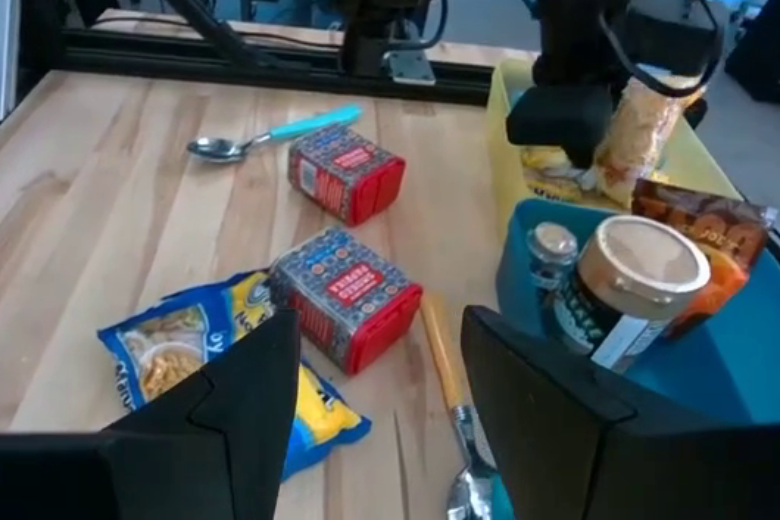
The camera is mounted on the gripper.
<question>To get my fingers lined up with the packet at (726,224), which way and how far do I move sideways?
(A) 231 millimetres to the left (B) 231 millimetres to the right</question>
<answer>B</answer>
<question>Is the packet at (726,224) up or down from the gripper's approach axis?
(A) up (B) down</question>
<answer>B</answer>
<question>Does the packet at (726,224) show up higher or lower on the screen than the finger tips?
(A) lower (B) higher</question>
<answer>B</answer>
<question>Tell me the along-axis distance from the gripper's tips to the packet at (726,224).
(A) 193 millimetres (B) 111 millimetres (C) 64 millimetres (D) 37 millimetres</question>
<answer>A</answer>
